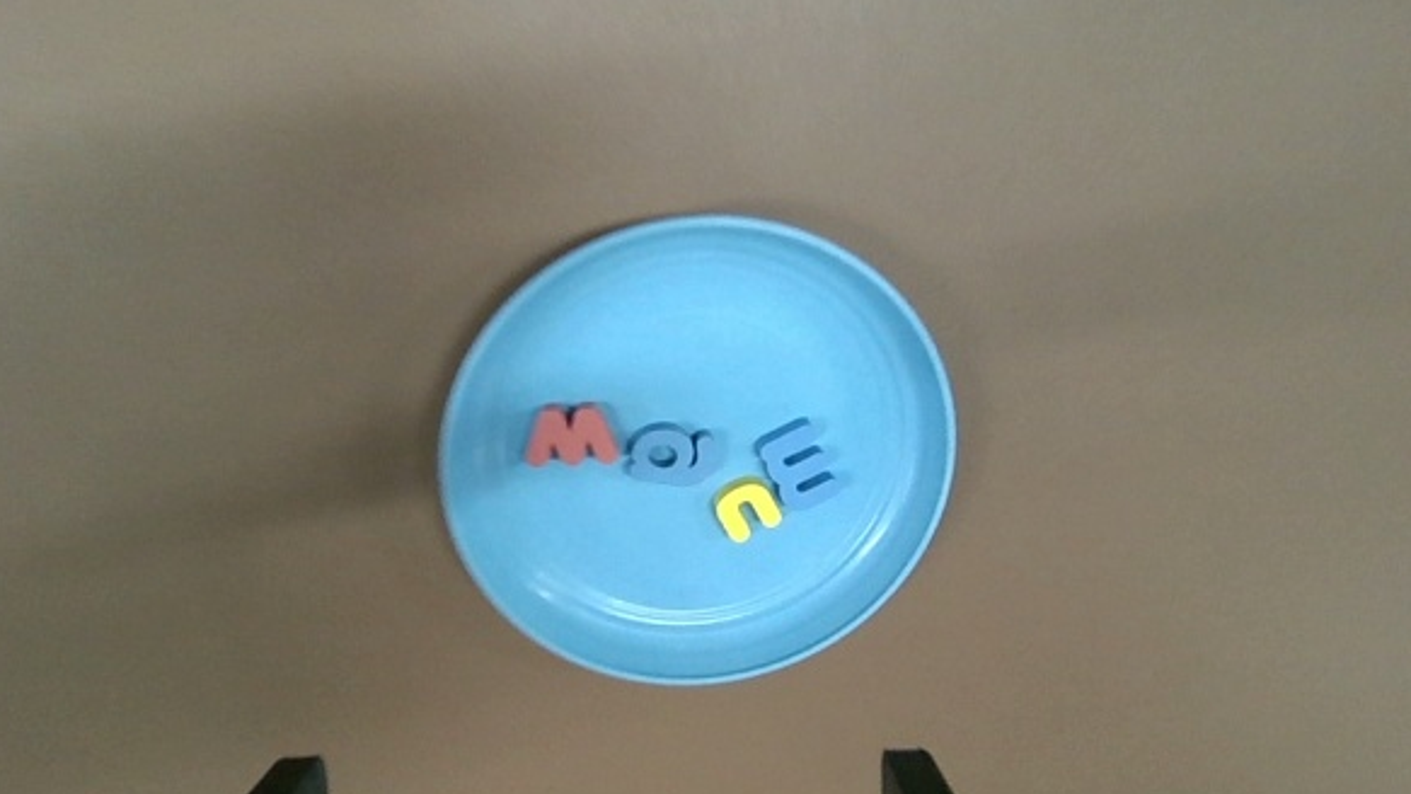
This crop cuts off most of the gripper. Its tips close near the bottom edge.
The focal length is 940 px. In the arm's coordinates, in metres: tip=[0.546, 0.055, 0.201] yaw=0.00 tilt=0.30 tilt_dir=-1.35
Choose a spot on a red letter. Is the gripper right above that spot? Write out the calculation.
Red letter: pixel (577, 432)
Going straight down, the gripper lands at: (598, 364)
Offset right in the picture ≈ -0.009 m
Offset up in the picture ≈ -0.025 m
Picture right, in the arm's axes = (cos(yaw), sin(yaw)) = (cos(0.00), sin(0.00)) = (1.000, 0.000)
Picture up, in the arm's axes = (-sin(yaw), cos(yaw)) = (0.000, 1.000)
Move = offset right × picture right + offset up × picture up = -0.009 × (1.000, 0.000) + (-0.025) × (0.000, 1.000) = (-0.009, -0.025) m
Goal = tip + move = (0.546, 0.055) + (-0.009, -0.025) = (0.537, 0.030) m
Distance to move = √((-0.009)² + (-0.025)²) = 0.027 m
Lined up (within 0.02 m)? 0.027 ≥ 0.02, so no
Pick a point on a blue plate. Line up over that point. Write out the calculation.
Blue plate: pixel (717, 335)
Going straight down, the gripper lands at: (598, 364)
Offset right in the picture ≈ 0.045 m
Offset up in the picture ≈ 0.010 m
Picture right, in the arm's axes = (cos(yaw), sin(yaw)) = (cos(0.00), sin(0.00)) = (1.000, 0.000)
Picture up, in the arm's axes = (-sin(yaw), cos(yaw)) = (0.000, 1.000)
Move = offset right × picture right + offset up × picture up = 0.045 × (1.000, 0.000) + 0.010 × (0.000, 1.000) = (0.045, 0.010) m
Goal = tip + move = (0.546, 0.055) + (0.045, 0.010) = (0.591, 0.065) m
Distance to move = √(0.045² + 0.010²) = 0.046 m
Lined up before moving (within 0.02 m)? 0.046 ≥ 0.02, so no
